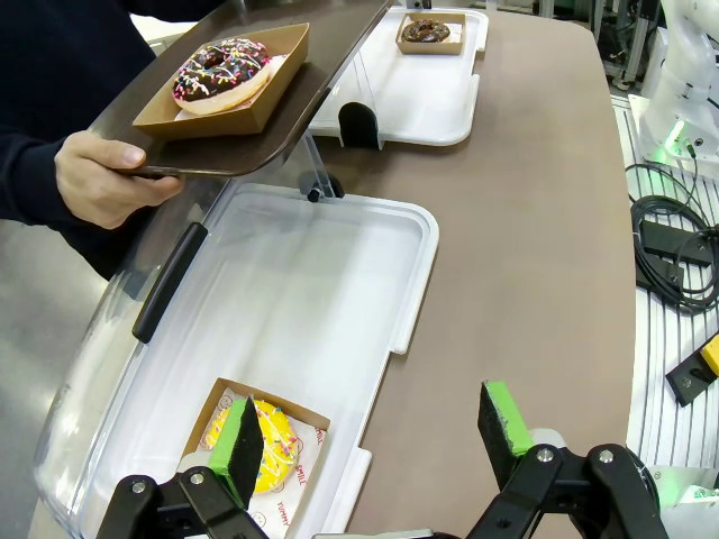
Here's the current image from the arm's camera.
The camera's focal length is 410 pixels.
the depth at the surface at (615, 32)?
Close to 159 centimetres.

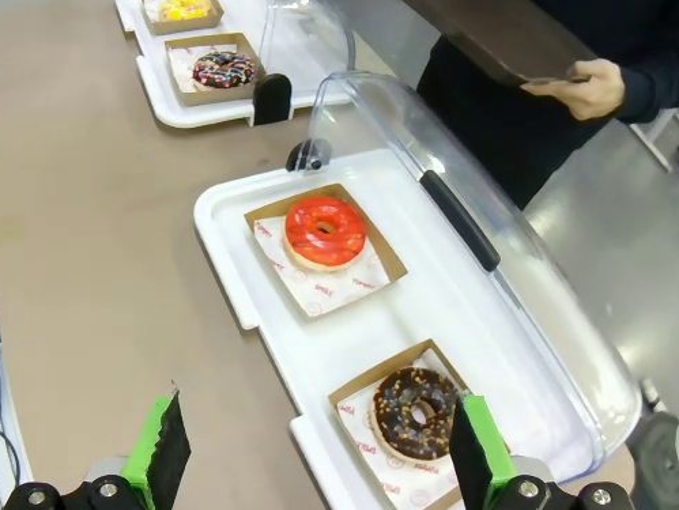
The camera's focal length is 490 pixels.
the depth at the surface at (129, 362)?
Close to 44 centimetres.

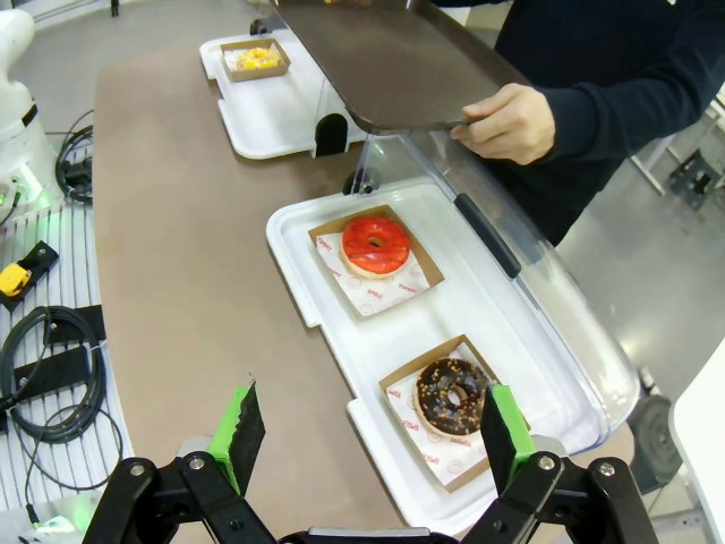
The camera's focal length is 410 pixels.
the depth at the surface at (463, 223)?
Close to 62 centimetres.

